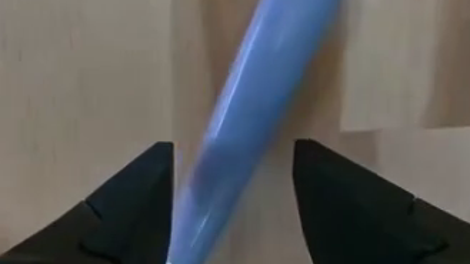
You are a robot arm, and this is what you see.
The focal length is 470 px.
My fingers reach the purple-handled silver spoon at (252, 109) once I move 0 cm to the right, 1 cm up and 1 cm forward.
